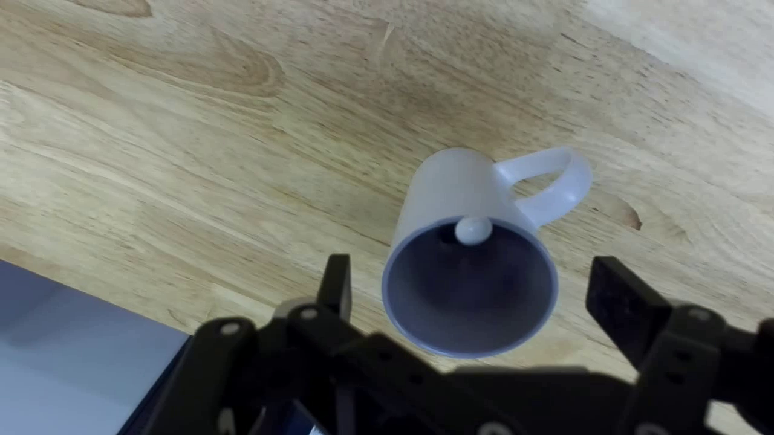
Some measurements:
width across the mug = 8 cm.
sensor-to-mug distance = 27 cm.
